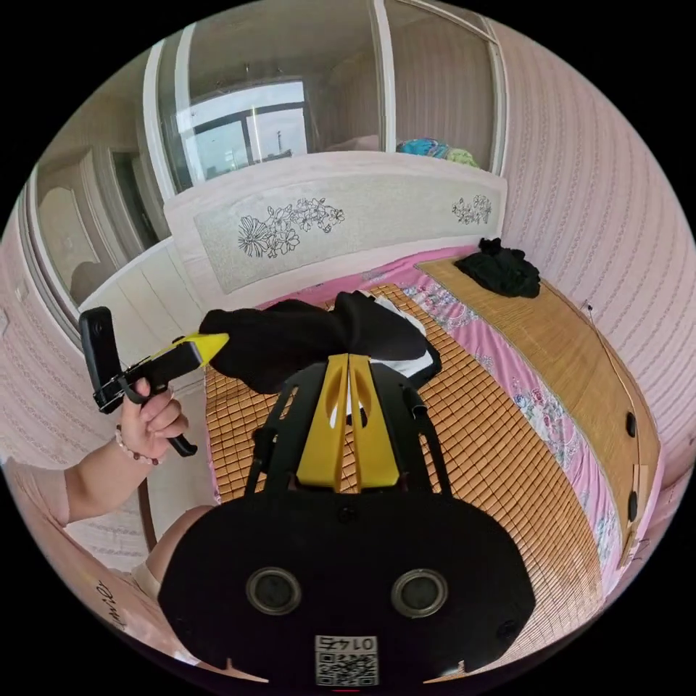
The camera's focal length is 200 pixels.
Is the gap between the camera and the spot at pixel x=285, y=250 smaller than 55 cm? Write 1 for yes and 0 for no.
0
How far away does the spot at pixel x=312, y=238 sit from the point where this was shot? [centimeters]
70.8
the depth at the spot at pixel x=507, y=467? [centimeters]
35.9
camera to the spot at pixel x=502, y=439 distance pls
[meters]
0.405
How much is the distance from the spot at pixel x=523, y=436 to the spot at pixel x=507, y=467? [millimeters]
109
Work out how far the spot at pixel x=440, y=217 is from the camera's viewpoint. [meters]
0.842
